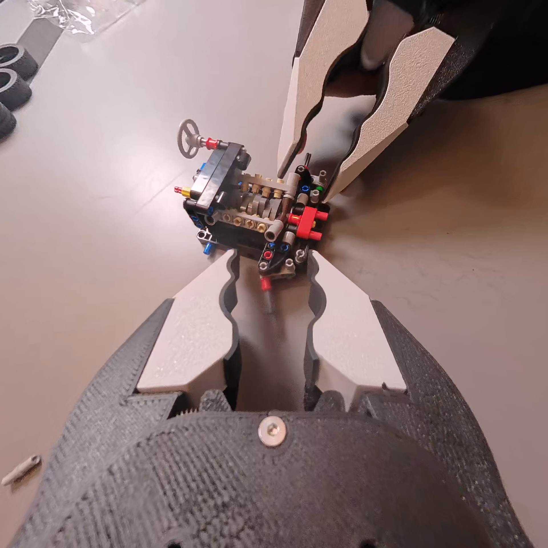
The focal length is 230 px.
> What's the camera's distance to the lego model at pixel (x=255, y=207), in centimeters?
14.6cm
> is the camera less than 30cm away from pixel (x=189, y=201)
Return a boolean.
True
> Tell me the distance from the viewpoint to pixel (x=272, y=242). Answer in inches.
5.7in
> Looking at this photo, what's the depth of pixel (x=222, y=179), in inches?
5.3in
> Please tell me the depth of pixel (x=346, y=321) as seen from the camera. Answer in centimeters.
8.3cm
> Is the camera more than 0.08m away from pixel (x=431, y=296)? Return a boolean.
True
